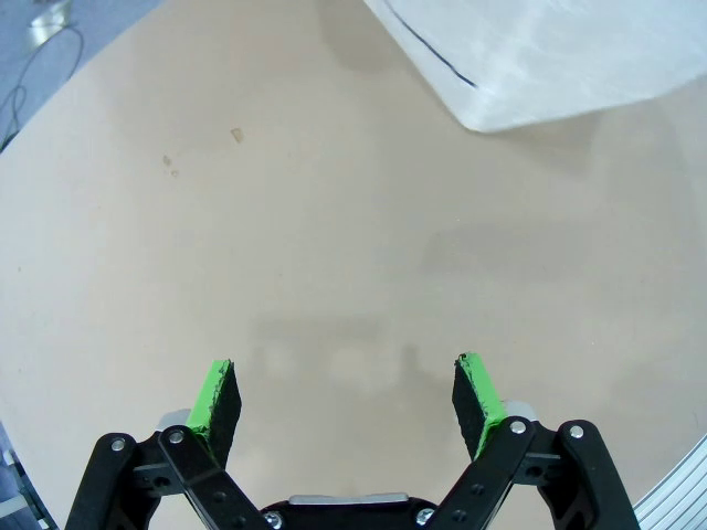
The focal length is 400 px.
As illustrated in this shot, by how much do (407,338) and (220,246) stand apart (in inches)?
5.53

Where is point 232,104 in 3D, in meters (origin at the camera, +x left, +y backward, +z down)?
(0.088, -0.287, -0.133)

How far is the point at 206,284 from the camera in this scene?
0.870 feet

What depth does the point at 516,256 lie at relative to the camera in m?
0.253

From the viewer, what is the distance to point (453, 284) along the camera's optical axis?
25.3 centimetres

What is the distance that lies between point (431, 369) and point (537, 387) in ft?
0.247

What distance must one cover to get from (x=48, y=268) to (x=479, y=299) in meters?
0.344

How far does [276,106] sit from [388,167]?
99mm

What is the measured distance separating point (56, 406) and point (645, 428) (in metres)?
0.467

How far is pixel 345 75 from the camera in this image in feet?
0.932

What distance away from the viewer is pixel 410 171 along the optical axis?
0.877 ft

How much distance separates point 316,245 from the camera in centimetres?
26.4

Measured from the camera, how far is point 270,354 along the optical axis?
0.835ft

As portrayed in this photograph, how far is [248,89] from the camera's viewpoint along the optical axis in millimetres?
288

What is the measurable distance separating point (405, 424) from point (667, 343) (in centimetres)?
21.5

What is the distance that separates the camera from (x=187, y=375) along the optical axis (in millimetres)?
256

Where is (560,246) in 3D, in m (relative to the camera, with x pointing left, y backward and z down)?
(-0.151, -0.252, -0.019)

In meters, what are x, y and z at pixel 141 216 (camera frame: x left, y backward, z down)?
(0.154, -0.277, -0.043)
